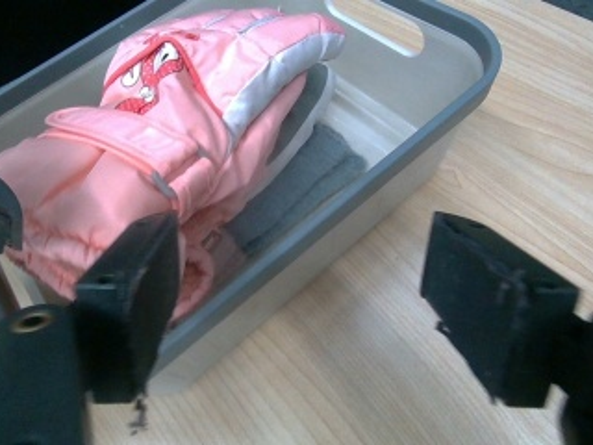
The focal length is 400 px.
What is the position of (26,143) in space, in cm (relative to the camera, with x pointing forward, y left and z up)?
(14.4, 10.3, 3.0)

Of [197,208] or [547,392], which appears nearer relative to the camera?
[547,392]

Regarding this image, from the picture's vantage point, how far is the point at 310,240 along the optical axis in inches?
6.68

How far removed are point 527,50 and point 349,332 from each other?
26.5 centimetres

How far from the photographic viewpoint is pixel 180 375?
19.5 centimetres

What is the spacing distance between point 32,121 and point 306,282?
0.651 feet

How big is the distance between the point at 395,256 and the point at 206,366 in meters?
0.13

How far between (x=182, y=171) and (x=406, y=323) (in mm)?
155

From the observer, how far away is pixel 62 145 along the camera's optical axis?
5.65 inches

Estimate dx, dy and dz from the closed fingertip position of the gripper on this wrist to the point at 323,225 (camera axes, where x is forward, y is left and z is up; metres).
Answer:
(0.058, -0.012, 0.005)

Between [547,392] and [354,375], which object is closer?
[547,392]

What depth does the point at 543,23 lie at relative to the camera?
1.121ft

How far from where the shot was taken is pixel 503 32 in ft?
1.11

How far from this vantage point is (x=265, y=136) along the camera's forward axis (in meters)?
0.19

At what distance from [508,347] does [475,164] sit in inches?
9.11

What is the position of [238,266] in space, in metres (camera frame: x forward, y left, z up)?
(0.243, 0.036, -0.026)

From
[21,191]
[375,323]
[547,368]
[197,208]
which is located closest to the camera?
[547,368]

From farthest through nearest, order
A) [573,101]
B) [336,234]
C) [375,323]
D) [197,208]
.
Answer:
1. [573,101]
2. [375,323]
3. [336,234]
4. [197,208]

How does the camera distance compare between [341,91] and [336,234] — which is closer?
[336,234]

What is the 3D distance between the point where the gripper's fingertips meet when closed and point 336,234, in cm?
9.5

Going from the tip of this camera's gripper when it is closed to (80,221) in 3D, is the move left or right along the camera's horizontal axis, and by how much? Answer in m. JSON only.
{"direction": "left", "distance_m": 0.070}

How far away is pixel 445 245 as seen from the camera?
0.09 metres

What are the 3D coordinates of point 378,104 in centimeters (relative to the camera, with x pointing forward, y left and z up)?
(30.3, -6.0, 8.7)

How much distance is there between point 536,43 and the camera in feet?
1.08

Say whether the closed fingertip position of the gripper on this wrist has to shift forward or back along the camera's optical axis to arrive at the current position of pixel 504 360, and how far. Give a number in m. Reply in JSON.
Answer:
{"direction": "back", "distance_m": 0.039}

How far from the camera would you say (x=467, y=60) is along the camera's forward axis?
0.23 metres

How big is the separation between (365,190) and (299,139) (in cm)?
9.1
